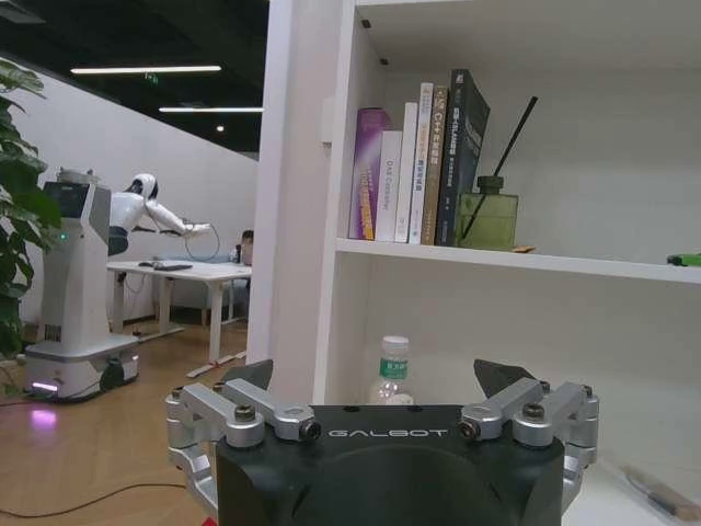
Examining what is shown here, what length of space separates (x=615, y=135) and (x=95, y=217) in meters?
2.61

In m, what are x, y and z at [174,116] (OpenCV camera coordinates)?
(-2.601, -2.245, 6.343)

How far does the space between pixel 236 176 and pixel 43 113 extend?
2454mm

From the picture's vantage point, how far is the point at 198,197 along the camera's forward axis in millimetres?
4950

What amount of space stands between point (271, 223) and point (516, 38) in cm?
55.5

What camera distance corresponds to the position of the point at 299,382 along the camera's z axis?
92.0cm

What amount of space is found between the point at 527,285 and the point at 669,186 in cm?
27.9

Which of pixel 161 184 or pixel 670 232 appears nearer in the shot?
pixel 670 232

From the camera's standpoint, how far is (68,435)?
2.13 metres

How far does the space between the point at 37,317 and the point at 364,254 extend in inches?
131.61

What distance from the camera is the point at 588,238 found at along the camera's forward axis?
0.75m

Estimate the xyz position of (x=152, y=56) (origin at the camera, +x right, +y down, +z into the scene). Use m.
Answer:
(-2.953, -3.168, 6.391)

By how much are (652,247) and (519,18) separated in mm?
438

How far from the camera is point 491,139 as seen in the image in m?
0.79

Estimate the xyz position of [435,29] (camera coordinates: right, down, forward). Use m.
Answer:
(0.127, -0.359, 0.641)

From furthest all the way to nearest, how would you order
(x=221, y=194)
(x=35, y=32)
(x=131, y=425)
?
(x=35, y=32) > (x=221, y=194) > (x=131, y=425)

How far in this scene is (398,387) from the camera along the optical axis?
62.8cm

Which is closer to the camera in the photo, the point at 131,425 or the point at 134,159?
the point at 131,425

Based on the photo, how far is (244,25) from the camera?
18.114ft

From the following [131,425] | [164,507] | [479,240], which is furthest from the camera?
[131,425]

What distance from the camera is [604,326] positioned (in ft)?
2.46

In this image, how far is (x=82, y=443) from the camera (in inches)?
81.09

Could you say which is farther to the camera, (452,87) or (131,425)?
(131,425)
